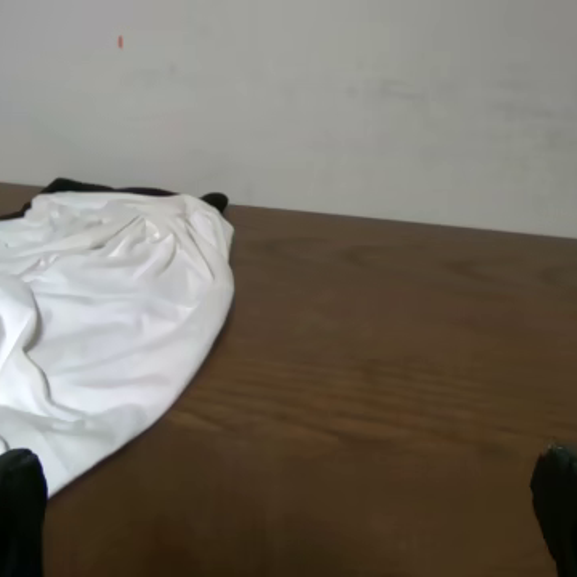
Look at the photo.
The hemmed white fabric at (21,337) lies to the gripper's left.
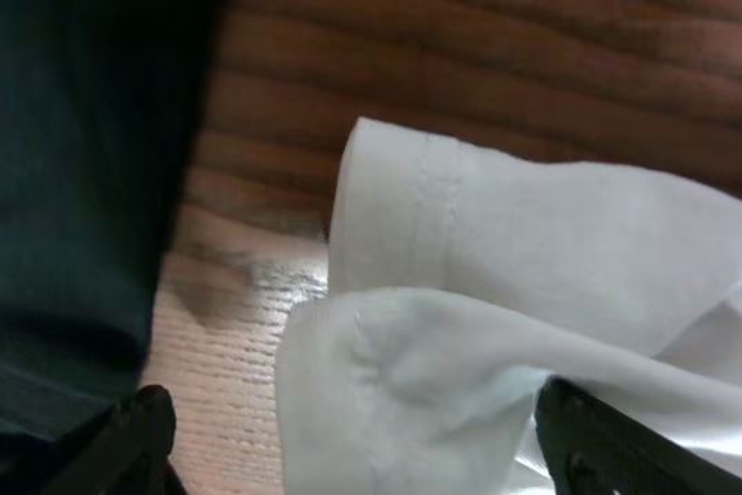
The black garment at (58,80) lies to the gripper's left.
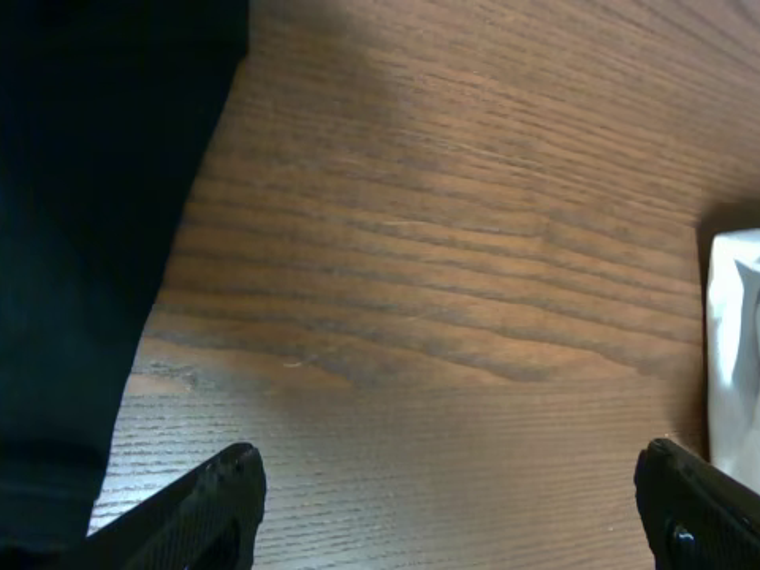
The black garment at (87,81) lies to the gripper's left.
